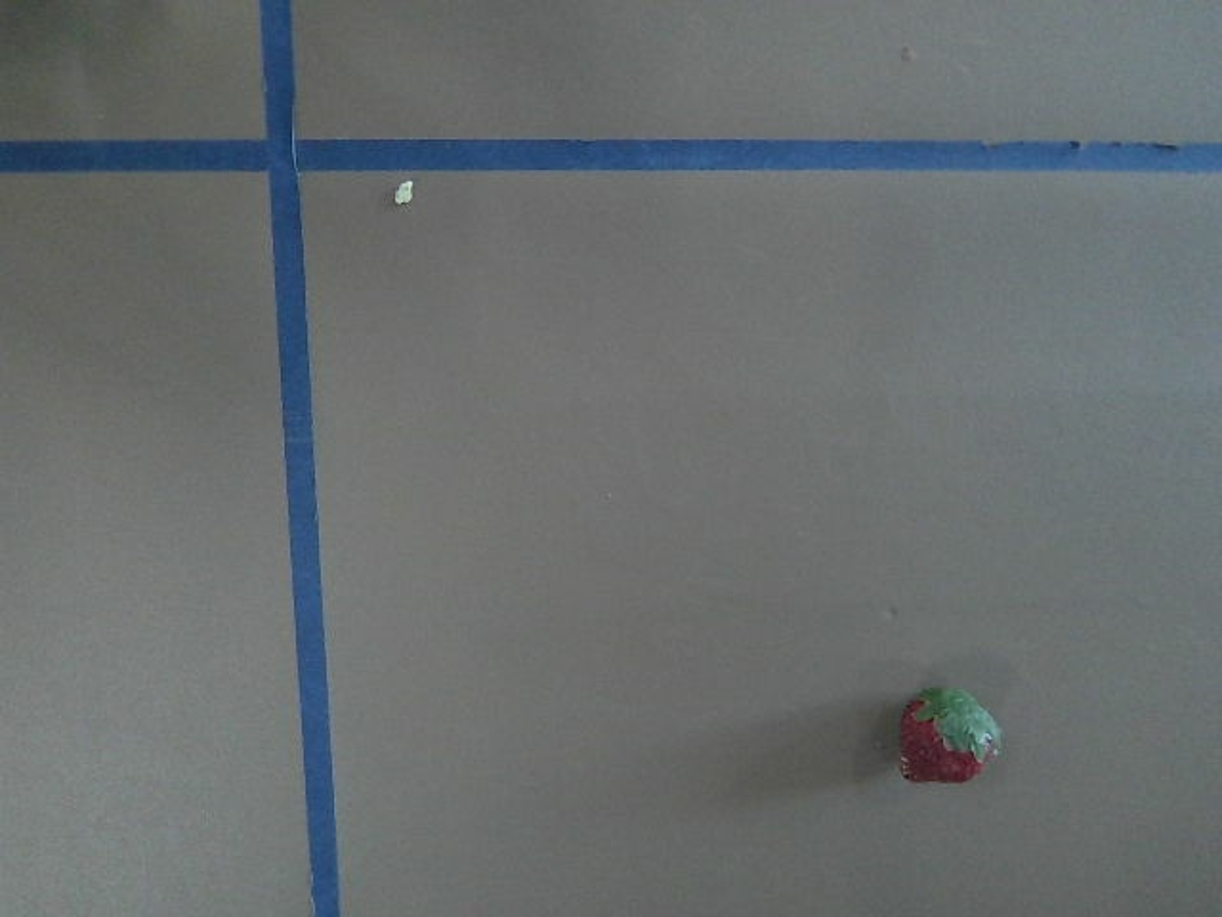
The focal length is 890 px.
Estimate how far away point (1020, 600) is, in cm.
32.1
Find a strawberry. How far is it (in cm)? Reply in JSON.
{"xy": [948, 734], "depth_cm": 29.9}
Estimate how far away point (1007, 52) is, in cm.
29.5
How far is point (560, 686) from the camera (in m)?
0.32
